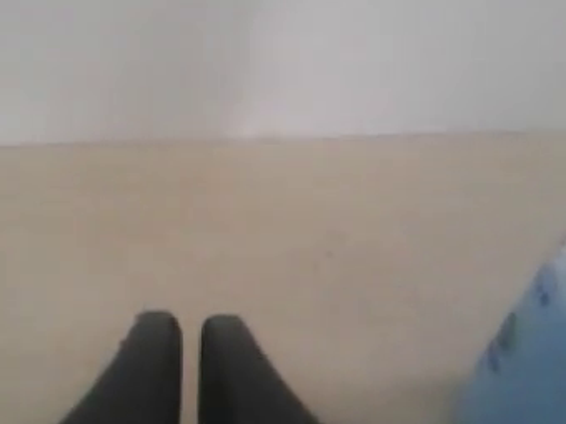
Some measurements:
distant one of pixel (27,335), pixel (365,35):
pixel (365,35)
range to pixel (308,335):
20.0 in
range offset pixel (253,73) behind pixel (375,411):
5.6 in
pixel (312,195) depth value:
24.1 in
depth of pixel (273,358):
19.2 in
